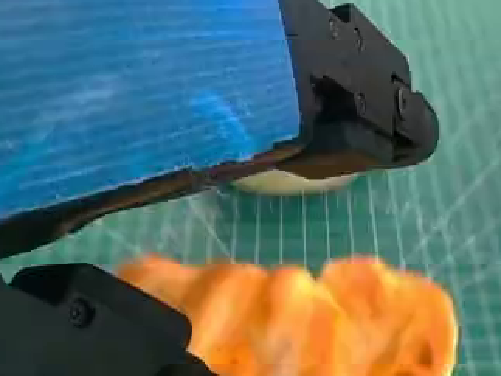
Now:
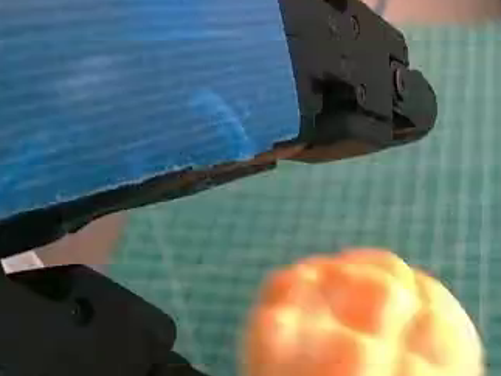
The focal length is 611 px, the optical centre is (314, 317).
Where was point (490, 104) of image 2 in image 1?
out of view
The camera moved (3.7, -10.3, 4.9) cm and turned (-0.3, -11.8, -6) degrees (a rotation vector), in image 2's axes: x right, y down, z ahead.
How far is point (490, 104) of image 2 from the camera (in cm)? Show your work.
Match in image 1: out of view, so can't triangulate
Depth: about 30.4 cm
